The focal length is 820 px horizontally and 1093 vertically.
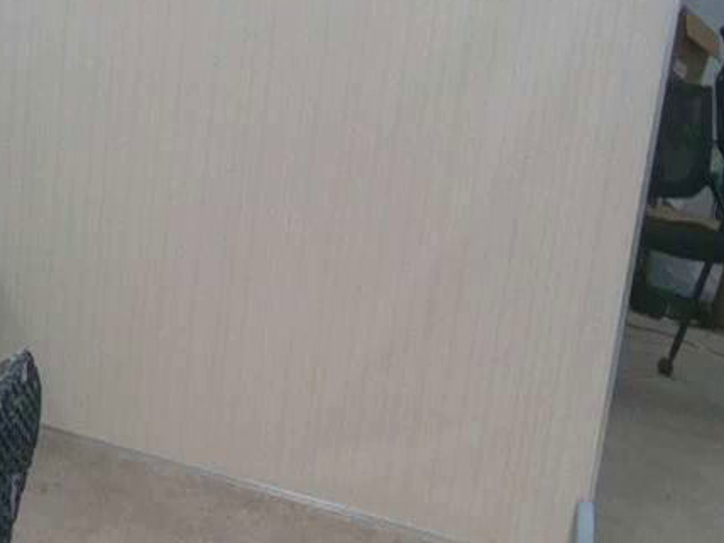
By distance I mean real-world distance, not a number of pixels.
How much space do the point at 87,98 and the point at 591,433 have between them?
0.911m

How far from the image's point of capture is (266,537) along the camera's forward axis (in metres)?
1.255

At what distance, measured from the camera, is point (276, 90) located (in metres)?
1.292

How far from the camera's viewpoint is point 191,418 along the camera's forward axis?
1.416 metres

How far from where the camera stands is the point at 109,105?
134.4cm

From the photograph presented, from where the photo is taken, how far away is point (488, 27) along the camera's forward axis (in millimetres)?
1221

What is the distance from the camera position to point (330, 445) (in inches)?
54.30

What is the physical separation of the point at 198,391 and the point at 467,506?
1.576ft

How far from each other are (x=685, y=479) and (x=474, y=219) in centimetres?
96.6

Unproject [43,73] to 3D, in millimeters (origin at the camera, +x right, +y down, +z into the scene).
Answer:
(-534, -246, 1355)

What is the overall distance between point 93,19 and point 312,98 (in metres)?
0.373

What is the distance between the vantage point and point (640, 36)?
1.189m

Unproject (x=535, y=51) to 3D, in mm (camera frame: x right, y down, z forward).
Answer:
(244, -233, 1216)

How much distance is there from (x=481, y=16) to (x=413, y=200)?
0.224m

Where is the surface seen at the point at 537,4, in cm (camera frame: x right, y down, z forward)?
(24.3, -28.0, 120.4)

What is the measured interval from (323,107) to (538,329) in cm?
41.8

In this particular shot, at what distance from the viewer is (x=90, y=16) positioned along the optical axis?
132.5 centimetres

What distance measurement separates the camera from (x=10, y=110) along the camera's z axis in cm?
137.7
